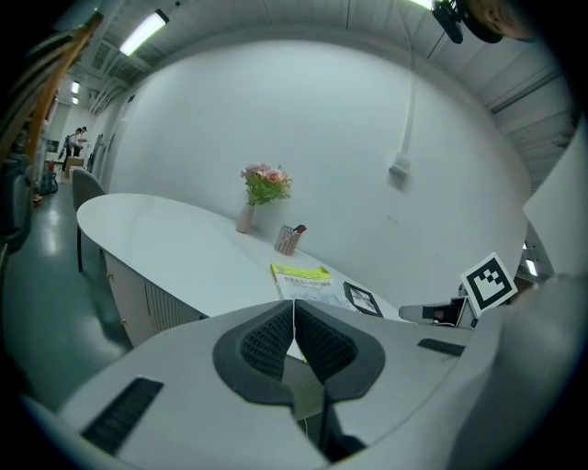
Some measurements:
Estimate the distance between the camera and the surface at (306, 147).

610 millimeters.

At what distance from the camera does the surface at (406, 218) appear?

581 millimeters.

What is the distance between the camera and the book at (304, 279)?

368 millimeters.

What's the camera's distance to the surface at (263, 243)?

557 millimeters.

50 millimeters — is the surface at (328, 340) closer than that to the camera? Reply YES or NO.

NO.

